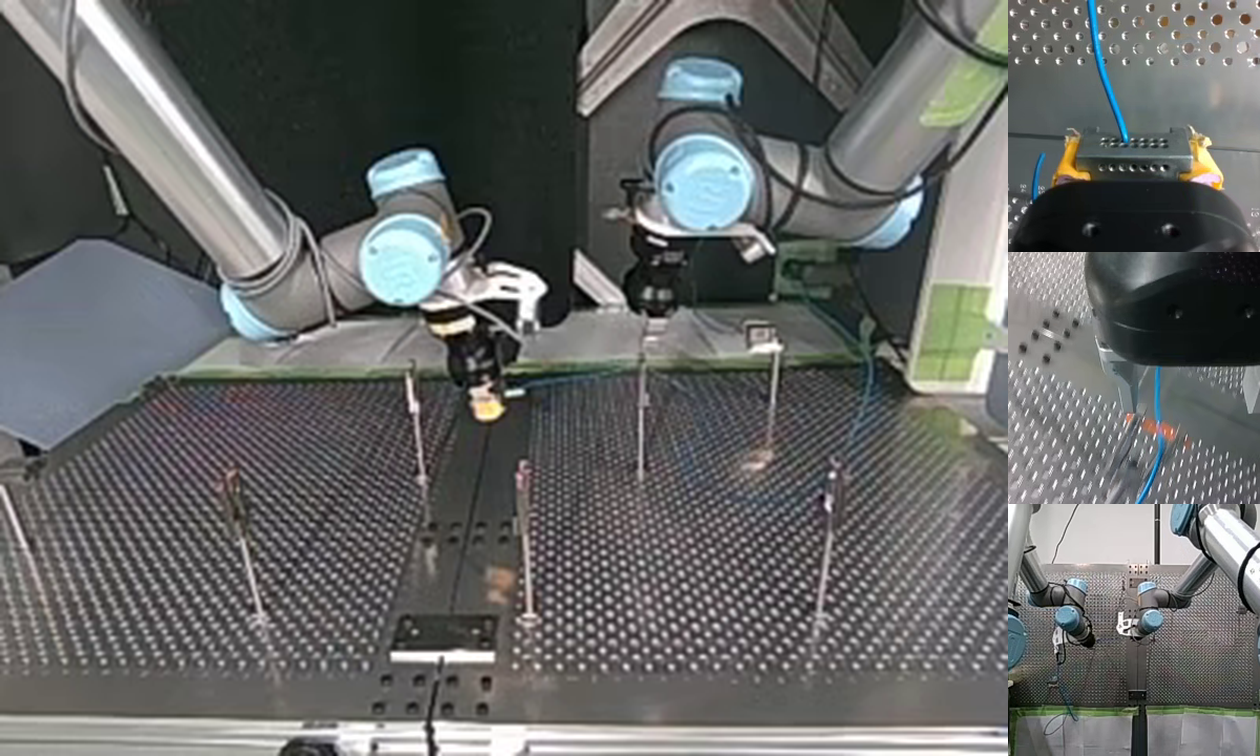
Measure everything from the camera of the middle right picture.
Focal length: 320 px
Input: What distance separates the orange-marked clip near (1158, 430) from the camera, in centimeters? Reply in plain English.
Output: In this image, the depth of the orange-marked clip near (1158, 430) is roughly 39.8 centimeters.
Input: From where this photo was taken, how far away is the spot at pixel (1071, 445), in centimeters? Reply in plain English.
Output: The spot at pixel (1071, 445) is at a depth of 34.1 centimeters.
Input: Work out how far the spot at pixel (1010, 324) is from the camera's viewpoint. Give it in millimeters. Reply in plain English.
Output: From the lens, the spot at pixel (1010, 324) is about 442 millimeters away.
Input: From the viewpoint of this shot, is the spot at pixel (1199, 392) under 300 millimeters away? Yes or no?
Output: no
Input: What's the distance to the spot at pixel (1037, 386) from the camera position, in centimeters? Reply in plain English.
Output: The range from the camera to the spot at pixel (1037, 386) is 38.2 centimeters.
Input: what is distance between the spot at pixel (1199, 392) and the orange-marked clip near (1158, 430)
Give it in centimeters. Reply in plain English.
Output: In the real scene, the spot at pixel (1199, 392) and the orange-marked clip near (1158, 430) are separated by 11.0 centimeters, point to point.
